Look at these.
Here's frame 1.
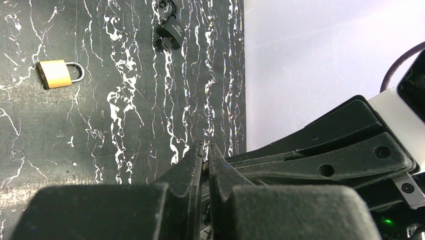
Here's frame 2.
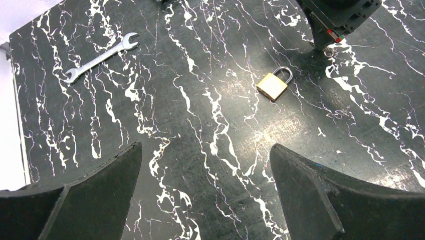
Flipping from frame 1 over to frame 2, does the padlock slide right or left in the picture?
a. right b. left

a

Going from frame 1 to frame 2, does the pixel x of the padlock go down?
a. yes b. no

b

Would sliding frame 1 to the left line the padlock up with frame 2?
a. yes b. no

b

